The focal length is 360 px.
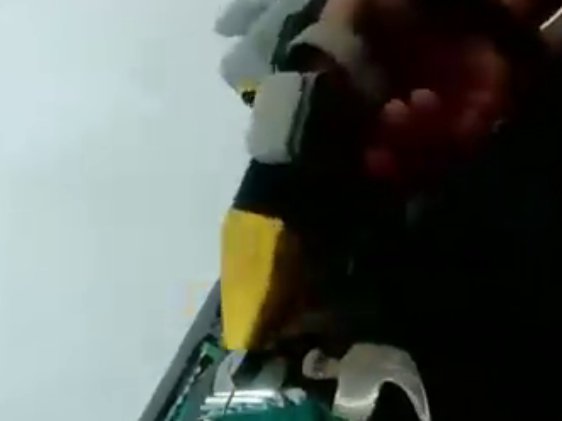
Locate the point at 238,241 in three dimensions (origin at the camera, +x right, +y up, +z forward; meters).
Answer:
(-0.015, -0.011, 0.125)

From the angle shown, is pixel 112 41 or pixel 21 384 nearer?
pixel 21 384

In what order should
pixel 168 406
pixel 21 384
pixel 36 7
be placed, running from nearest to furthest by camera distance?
1. pixel 168 406
2. pixel 21 384
3. pixel 36 7

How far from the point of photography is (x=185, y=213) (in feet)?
2.36

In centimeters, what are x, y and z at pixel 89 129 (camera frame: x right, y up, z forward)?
(-39.5, 18.7, 67.2)

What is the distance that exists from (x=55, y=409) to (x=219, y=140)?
66.0 cm

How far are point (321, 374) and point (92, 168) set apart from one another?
65.0cm

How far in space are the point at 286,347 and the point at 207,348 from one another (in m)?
0.17

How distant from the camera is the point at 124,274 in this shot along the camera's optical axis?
0.62 m

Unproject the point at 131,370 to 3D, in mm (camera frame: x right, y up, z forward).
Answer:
(-275, -287, 572)

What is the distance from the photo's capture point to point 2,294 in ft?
1.64

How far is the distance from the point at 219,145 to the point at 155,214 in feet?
0.73

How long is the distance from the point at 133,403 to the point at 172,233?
0.34 meters

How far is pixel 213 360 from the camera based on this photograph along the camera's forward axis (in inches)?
12.68

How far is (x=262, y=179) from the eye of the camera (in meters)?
0.12

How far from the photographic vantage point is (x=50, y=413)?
0.47 m

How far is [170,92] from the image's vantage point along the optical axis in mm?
784

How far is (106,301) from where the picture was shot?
59.2cm

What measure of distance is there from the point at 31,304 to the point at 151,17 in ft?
2.51

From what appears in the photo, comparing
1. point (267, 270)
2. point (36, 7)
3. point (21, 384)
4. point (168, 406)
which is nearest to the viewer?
point (267, 270)

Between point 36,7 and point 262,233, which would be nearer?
point 262,233

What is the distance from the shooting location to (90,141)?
66.7 centimetres

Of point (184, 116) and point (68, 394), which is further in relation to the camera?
point (184, 116)
